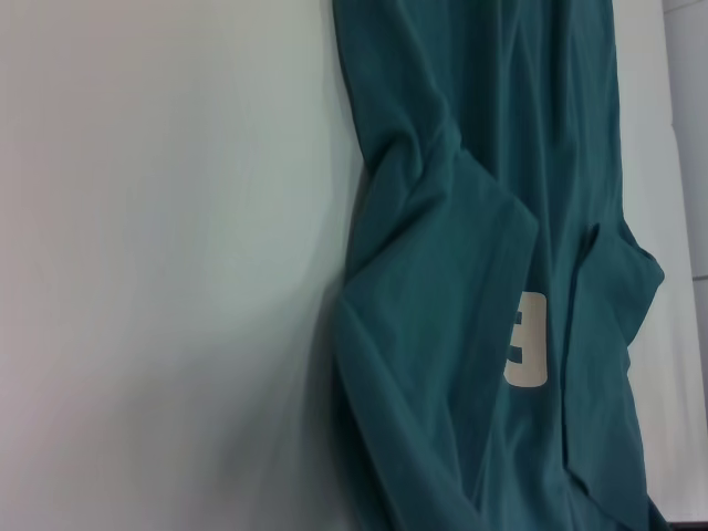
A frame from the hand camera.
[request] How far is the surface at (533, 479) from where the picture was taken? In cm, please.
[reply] The camera is 35.9 centimetres from the surface at (533, 479).
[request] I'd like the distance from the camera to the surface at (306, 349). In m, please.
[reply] The surface at (306, 349) sits about 0.233 metres away.
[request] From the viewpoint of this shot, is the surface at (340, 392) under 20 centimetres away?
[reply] no
